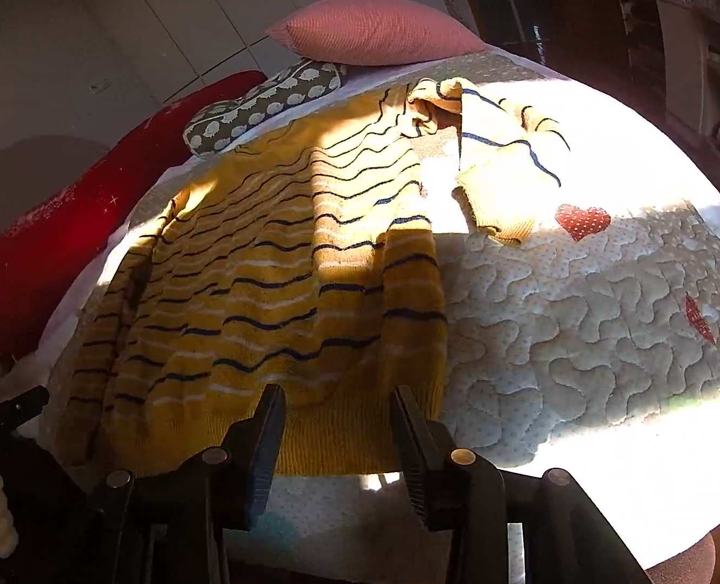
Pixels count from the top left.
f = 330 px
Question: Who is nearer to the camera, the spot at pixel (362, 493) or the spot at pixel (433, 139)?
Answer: spot at pixel (362, 493)

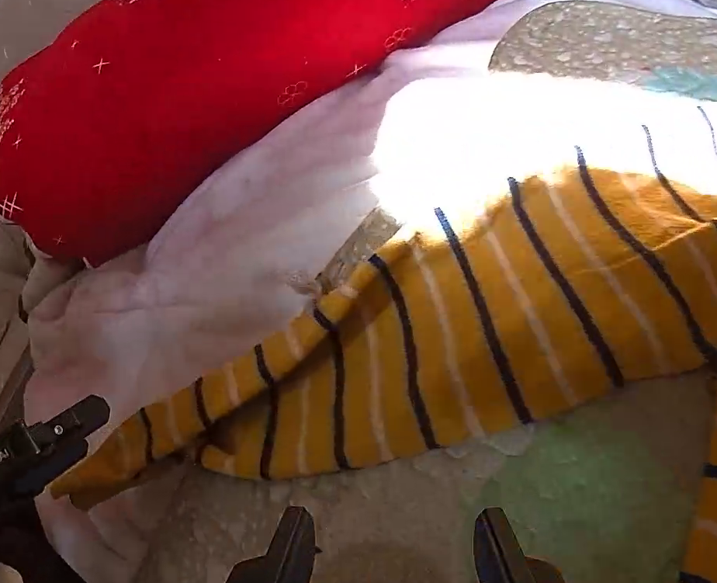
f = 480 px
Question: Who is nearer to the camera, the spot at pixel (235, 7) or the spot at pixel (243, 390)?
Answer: spot at pixel (243, 390)

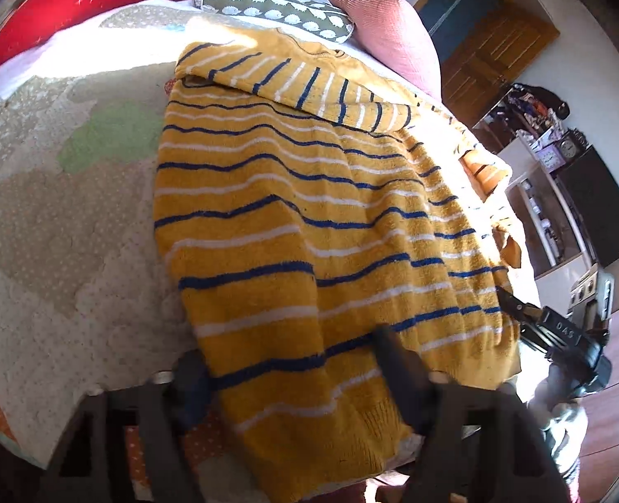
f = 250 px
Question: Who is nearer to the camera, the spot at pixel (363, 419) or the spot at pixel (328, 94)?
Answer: spot at pixel (363, 419)

